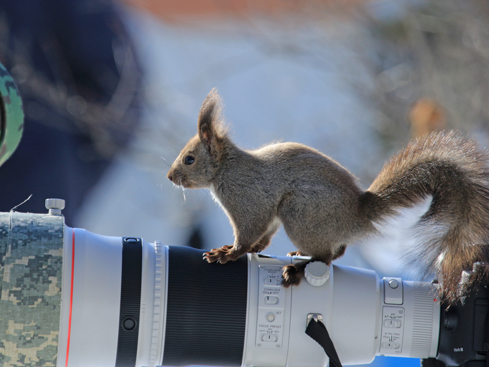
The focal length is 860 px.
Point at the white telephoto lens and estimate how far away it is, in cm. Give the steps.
Position in the image: (228, 308)
Edge pixels: (63, 299), (439, 319)
Size in the image = √((439 − 63)² + (319 − 299)²) = 377 px
True size ≈ 37.0 cm
Depth = focal length × true size ÷ size in the image = 860 × 37.0 ÷ 377 = 84.4 cm
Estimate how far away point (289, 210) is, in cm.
89.1
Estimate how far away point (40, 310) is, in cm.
78.7
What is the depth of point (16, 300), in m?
0.779
